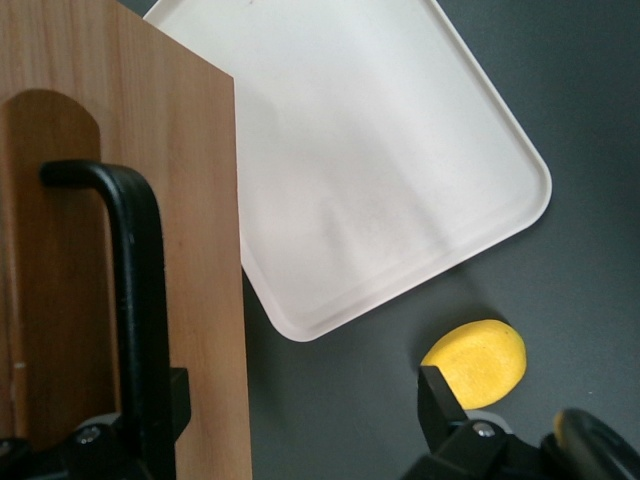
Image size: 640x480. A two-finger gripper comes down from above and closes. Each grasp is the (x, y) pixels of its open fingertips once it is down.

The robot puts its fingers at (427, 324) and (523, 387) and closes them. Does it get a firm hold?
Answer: Yes

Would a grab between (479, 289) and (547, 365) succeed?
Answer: No

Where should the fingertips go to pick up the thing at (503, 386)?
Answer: [[417, 346], [537, 349]]

